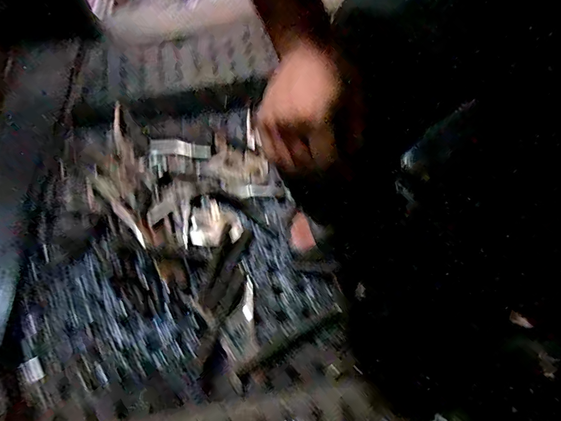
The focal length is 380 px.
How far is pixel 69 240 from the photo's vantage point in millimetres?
794

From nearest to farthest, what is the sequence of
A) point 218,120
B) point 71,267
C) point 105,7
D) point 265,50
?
point 71,267 < point 218,120 < point 265,50 < point 105,7

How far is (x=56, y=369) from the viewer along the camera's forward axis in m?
0.701

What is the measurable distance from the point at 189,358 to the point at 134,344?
11.8 cm

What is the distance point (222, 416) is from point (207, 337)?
0.447 feet

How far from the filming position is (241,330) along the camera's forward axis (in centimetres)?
72.3

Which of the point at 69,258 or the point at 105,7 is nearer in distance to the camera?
the point at 69,258

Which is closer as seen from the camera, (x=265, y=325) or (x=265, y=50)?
(x=265, y=325)

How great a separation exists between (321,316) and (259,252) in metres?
0.182

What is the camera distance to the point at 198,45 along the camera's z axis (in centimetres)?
108.1

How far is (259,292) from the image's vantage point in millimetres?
767

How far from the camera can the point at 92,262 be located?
2.605 ft

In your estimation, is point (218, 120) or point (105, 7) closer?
point (218, 120)

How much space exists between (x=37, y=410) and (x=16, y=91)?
2.245ft

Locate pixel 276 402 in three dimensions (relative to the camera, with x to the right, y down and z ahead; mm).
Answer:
(-7, 325, 647)

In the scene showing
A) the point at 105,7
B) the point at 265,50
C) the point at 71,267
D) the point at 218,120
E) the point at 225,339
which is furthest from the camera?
the point at 105,7

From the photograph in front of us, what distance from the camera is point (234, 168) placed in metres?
0.891

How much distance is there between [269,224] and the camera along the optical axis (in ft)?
2.717

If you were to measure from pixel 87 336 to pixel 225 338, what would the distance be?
0.277 meters

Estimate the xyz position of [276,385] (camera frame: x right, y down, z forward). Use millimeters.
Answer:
(-7, 304, 667)

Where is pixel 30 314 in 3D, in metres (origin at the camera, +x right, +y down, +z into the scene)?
(-0.496, 0.206, 0.746)

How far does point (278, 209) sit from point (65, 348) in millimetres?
501

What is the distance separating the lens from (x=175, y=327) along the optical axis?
72.4cm
